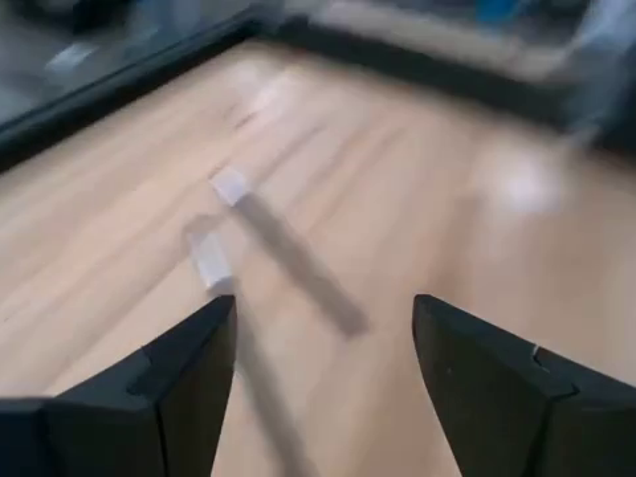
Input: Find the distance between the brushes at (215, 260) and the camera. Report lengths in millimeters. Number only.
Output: 214
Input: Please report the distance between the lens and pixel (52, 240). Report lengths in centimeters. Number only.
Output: 20.8
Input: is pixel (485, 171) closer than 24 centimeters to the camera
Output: No.
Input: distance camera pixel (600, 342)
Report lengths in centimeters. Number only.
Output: 21.2
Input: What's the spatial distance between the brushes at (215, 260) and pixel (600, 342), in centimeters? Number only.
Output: 19.1
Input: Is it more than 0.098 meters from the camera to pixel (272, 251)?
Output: Yes.
